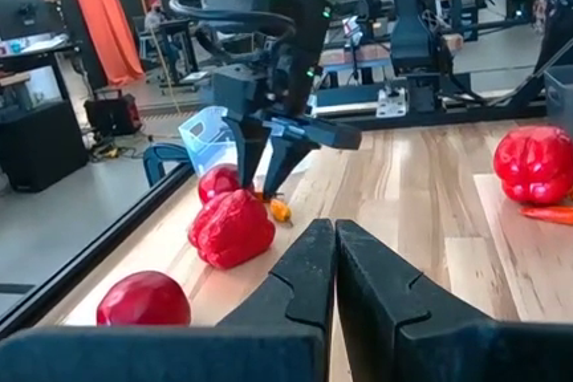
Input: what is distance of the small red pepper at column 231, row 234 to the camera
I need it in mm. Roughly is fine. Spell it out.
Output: Four hundred eighteen millimetres
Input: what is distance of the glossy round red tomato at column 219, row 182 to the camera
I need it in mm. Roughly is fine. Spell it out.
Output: Five hundred one millimetres
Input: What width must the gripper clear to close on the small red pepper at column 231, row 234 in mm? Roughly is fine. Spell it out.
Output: Eighty millimetres
